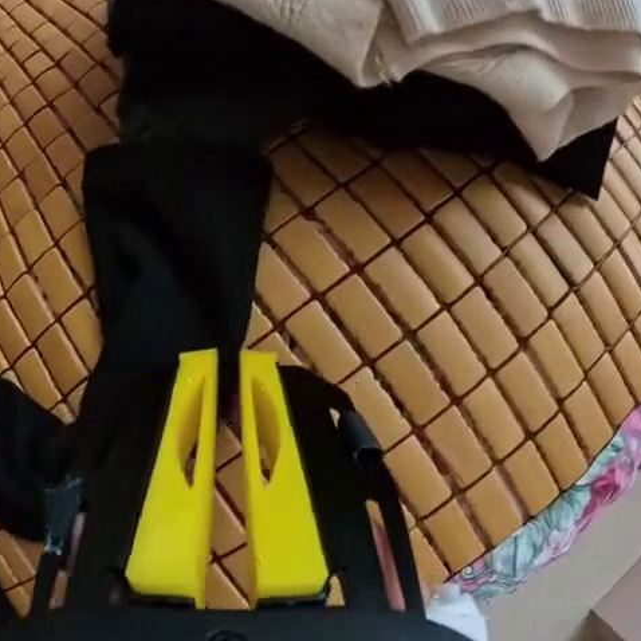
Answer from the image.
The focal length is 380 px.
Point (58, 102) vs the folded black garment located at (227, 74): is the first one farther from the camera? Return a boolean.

True

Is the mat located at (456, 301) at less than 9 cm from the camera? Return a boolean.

False

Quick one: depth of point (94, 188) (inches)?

About 6.3 in.

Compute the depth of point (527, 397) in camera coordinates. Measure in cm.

About 16.0 cm.

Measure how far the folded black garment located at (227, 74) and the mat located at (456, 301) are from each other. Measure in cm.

About 14.1 cm.

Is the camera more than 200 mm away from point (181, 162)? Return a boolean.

False

